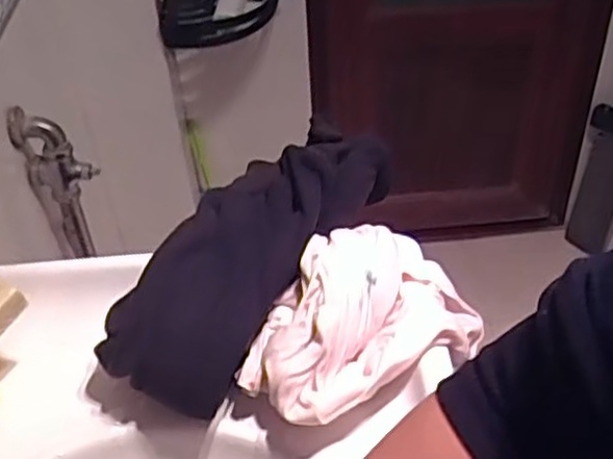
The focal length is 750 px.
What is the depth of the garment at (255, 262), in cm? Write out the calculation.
Endpoints: (337, 128), (132, 387)
Actual span ≈ 24.7 cm
Apparent span = sqrt((337 - 132)^2 + (387 - 128)^2) = 330 px
Distance = focal length * actual span / apparent span = 750 * 24.7 / 330 = 56.1 cm
